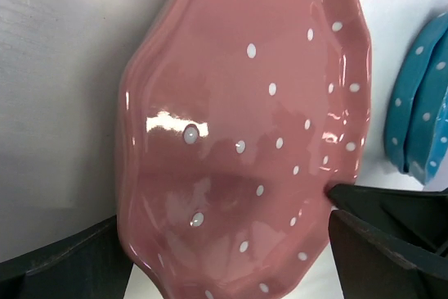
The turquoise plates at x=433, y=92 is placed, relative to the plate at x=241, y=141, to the right in this shot.
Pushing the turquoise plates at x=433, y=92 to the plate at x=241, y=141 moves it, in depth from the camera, closer
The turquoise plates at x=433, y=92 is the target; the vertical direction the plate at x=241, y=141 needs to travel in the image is up.
